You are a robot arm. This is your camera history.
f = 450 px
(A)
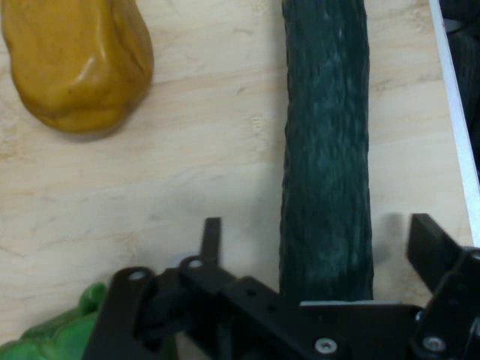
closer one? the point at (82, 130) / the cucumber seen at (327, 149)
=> Of the point at (82, 130) and the cucumber seen at (327, 149), nearest the camera position is the cucumber seen at (327, 149).
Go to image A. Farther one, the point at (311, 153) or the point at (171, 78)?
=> Depth comparison of the point at (311, 153) and the point at (171, 78): the farther is the point at (171, 78).
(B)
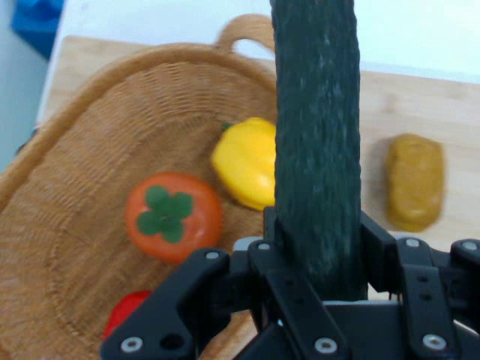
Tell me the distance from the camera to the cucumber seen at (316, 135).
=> From the lens, the cucumber seen at (316, 135) is about 0.157 m away.
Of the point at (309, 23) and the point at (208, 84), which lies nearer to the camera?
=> Out of the point at (309, 23) and the point at (208, 84), closest to the camera is the point at (309, 23).
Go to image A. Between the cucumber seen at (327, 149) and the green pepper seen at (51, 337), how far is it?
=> The distance separating the green pepper seen at (51, 337) and the cucumber seen at (327, 149) is roughly 0.121 m.
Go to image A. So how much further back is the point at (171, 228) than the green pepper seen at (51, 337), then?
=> The point at (171, 228) sits deeper in the scene than the green pepper seen at (51, 337), by 0.055 m.
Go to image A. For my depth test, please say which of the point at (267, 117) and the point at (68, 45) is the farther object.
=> Of the point at (267, 117) and the point at (68, 45), the more distant from the viewpoint is the point at (267, 117).
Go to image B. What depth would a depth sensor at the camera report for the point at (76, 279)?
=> The camera depth at the point at (76, 279) is 0.455 m.
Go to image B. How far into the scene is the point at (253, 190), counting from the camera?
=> The point at (253, 190) is at a depth of 0.396 m.
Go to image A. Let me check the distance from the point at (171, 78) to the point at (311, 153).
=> The point at (171, 78) and the point at (311, 153) sit about 0.090 m from each other.
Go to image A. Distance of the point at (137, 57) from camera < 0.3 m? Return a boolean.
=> true
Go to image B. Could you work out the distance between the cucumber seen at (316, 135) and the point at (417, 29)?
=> As the crow flies, the cucumber seen at (316, 135) to the point at (417, 29) is 0.397 m.
